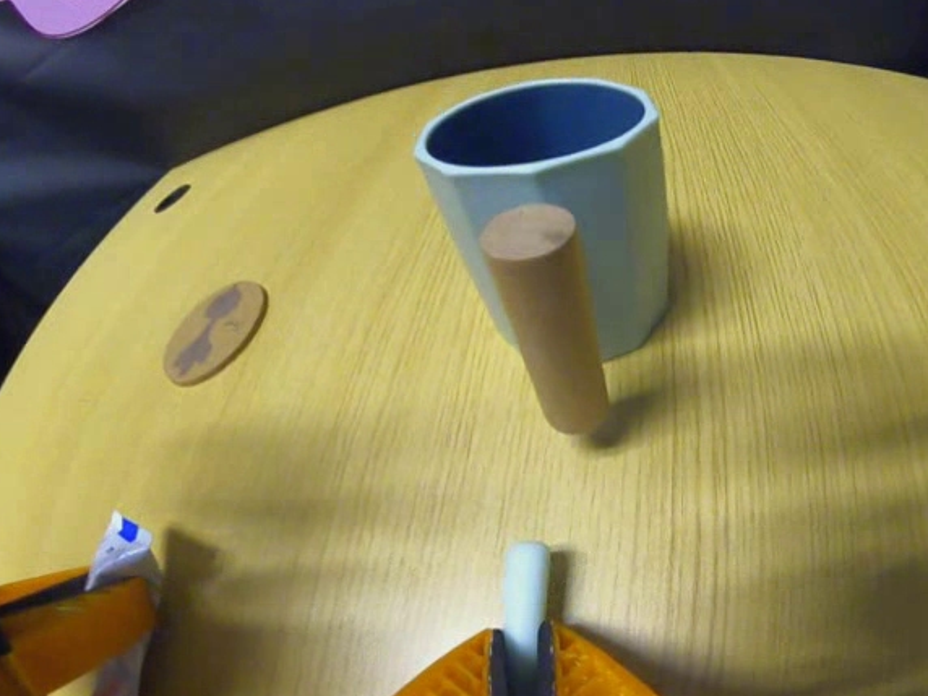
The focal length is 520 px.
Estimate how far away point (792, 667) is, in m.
0.13
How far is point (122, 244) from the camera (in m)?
0.47
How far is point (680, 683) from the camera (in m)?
0.14
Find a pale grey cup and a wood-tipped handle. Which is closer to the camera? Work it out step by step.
Pale grey cup: at (552, 143), depth: about 18.0 cm
Wood-tipped handle: at (529, 236), depth: about 10.5 cm
Comparison: 10.5 < 18.0
Closer: wood-tipped handle
